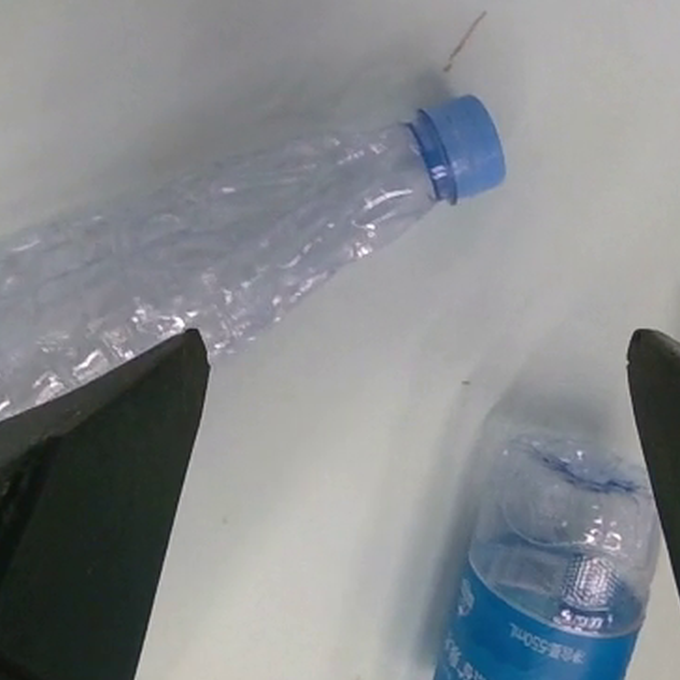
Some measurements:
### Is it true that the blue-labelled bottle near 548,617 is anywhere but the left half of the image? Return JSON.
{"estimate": "yes"}

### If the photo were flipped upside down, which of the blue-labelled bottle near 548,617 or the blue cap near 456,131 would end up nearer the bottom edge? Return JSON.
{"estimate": "the blue cap"}

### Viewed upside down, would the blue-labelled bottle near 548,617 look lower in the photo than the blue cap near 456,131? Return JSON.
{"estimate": "no"}

